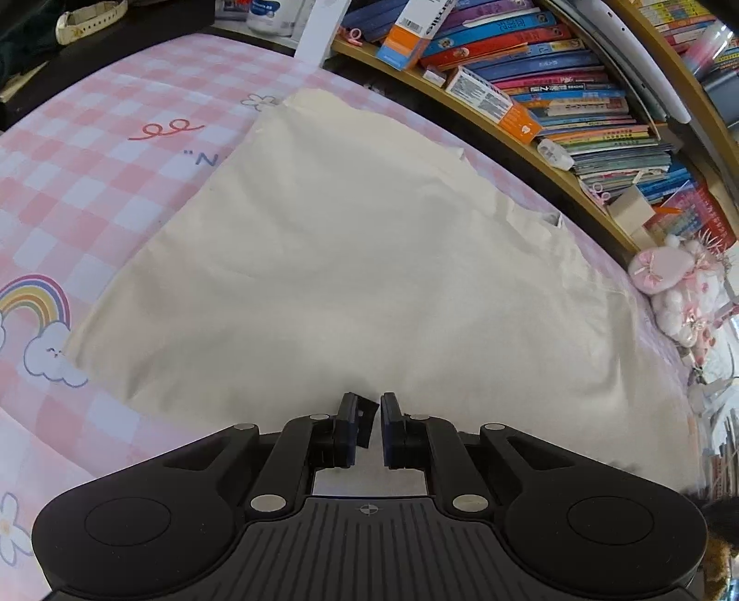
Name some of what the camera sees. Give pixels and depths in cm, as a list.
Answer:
- bookshelf (570,179): 44.5 cm

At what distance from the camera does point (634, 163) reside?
412 mm

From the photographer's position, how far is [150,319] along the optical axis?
0.145 m

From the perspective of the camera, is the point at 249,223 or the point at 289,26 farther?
the point at 289,26

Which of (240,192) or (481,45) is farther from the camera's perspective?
(481,45)

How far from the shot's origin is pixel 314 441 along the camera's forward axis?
9.2 cm

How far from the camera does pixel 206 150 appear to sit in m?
0.215

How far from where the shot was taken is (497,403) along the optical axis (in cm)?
21.0

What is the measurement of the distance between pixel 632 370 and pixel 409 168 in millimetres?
350

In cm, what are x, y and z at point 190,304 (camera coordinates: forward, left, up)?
(15.8, 9.1, 0.7)

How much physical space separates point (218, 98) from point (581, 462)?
14.23 inches

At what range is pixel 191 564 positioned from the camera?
1.56 inches

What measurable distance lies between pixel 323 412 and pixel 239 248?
103 mm

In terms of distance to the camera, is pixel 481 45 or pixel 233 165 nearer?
pixel 233 165

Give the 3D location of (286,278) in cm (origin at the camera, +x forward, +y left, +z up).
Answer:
(19.0, 4.7, 2.2)

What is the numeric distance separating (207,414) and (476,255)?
0.773 ft

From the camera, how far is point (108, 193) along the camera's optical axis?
0.540 ft

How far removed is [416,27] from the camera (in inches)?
12.12
